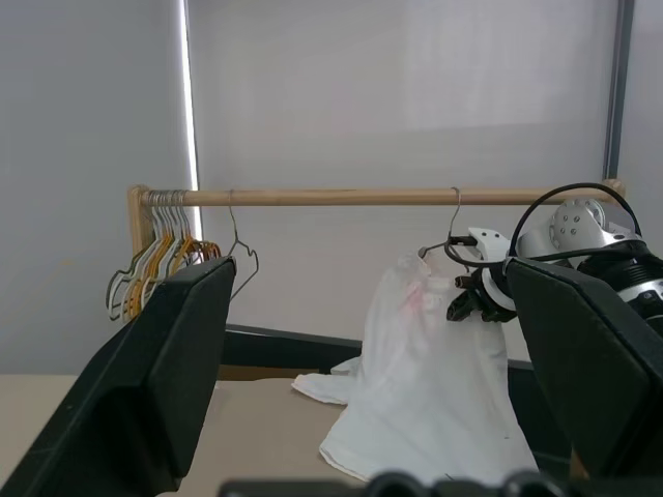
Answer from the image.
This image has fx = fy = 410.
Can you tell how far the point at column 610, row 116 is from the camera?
It's 40.2 inches away.
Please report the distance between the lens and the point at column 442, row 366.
I'd say 22.5 inches.
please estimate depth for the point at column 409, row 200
Close to 26.4 inches.
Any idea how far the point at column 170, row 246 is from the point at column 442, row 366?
Around 20.7 inches, point to point.
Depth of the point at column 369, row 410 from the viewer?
24.0 inches or so.
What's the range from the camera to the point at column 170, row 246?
Somewhere near 30.2 inches.
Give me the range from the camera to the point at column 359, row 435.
22.0 inches from the camera.
